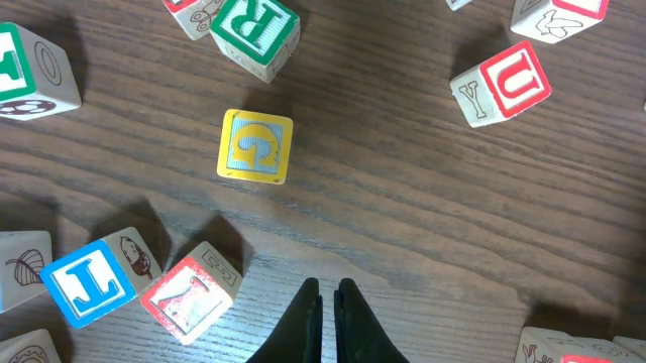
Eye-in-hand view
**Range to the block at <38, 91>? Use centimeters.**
13.6

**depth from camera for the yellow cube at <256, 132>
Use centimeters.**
14.4

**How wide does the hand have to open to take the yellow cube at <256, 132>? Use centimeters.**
3.0

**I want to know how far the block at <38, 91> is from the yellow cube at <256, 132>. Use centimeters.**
9.2

